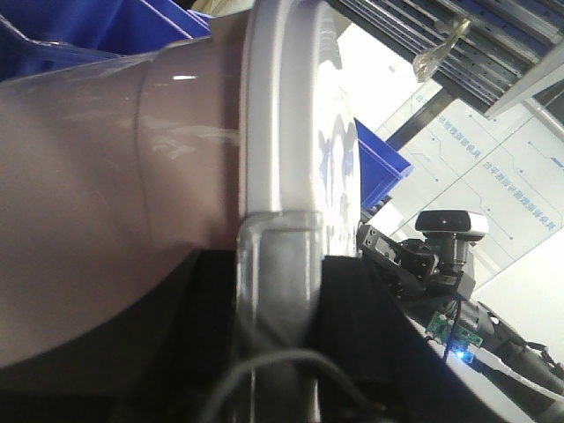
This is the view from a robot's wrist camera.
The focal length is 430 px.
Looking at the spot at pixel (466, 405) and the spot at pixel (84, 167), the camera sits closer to the spot at pixel (466, 405).
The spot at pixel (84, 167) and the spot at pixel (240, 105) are 5.8 cm apart.
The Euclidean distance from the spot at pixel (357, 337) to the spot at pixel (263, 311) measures 2.2 cm.
